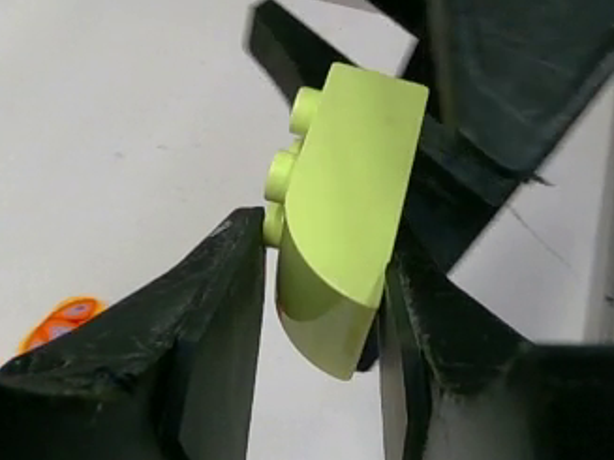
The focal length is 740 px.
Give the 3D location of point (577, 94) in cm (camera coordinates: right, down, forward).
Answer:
(4.0, -2.0, 10.6)

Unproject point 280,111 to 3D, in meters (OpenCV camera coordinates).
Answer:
(-0.024, -0.110, 0.677)

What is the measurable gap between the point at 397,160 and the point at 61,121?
59.6 centimetres

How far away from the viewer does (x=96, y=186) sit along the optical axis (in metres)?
0.616

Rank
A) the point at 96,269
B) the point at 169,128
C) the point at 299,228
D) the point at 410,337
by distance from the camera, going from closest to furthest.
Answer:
the point at 410,337 → the point at 299,228 → the point at 96,269 → the point at 169,128

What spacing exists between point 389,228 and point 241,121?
1.841 feet

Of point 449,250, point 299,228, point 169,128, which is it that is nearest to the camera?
point 299,228

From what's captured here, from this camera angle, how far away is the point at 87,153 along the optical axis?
0.642 meters

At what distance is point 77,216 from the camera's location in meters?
0.595

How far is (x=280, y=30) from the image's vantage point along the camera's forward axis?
228mm

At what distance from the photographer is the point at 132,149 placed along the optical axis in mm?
644

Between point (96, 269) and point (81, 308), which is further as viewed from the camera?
point (96, 269)

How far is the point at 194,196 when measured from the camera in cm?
61.0

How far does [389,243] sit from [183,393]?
0.153 ft

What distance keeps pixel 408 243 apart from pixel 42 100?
629 mm

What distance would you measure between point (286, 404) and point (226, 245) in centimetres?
38.2

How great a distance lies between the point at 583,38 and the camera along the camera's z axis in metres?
0.111

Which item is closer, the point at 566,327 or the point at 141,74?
the point at 566,327

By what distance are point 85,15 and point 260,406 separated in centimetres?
48.5

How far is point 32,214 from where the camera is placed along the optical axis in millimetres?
597

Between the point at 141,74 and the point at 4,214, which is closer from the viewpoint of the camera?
the point at 4,214

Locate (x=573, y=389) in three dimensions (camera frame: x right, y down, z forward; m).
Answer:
(0.013, 0.008, 0.036)

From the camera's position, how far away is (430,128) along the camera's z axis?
0.705 feet
